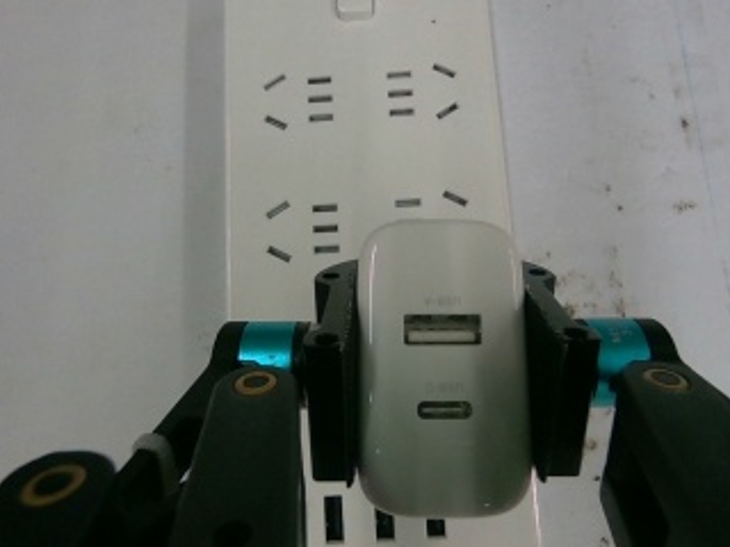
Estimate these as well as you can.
[request] i need the depth for the white USB charger at (443, 363)
Tell me briefly.
[reply] 0.08 metres or so.
[request] how far the spot at (254, 35) from the white USB charger at (443, 363)
Tell me briefly.
[reply] My estimate is 0.13 metres.
[request] What's the distance from my viewpoint to the spot at (112, 327)? Tell me briefly.
[reply] It's about 0.18 metres away.
[request] Kindly provide the distance between the spot at (158, 192) and the spot at (142, 377). Tell me briefly.
[reply] roughly 0.07 metres
